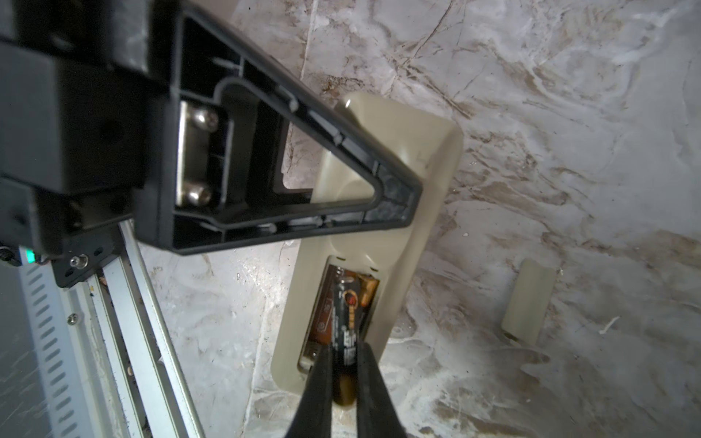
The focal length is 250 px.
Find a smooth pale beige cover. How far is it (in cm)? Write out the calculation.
Position in the image: (522, 323)
Edges: (517, 338), (541, 265)
Apparent span = √((541 − 517)² + (338 − 265)²) = 77 px
True span ≈ 5.4 cm
Depth = focal length × true span / apparent span = 250 × 5.4 / 77 = 17.5 cm
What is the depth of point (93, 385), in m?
0.22
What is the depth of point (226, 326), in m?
0.22
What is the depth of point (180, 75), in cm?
6.3
